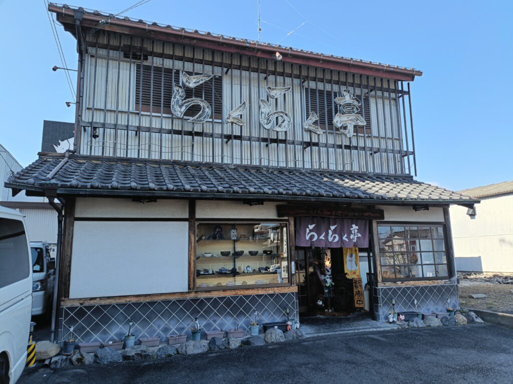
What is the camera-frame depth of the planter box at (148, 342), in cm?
560.0
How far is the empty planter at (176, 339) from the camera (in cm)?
573.7
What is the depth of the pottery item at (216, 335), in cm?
584.1
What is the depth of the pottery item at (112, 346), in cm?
557.5
